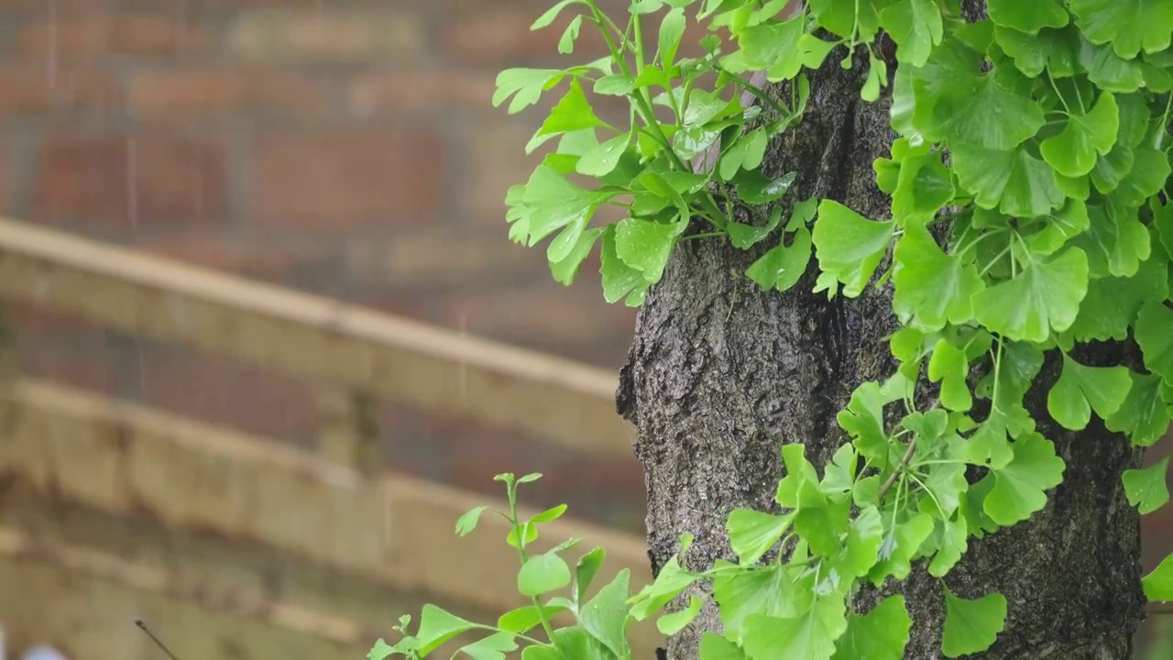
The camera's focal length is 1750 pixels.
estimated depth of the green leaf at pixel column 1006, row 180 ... 873 millimeters.
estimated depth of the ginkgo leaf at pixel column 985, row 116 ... 874 millimeters.
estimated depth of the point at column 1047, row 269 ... 869 millimeters.
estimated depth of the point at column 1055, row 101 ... 885 millimeters.
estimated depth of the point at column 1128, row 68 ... 866 millimeters.
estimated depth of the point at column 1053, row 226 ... 873 millimeters.
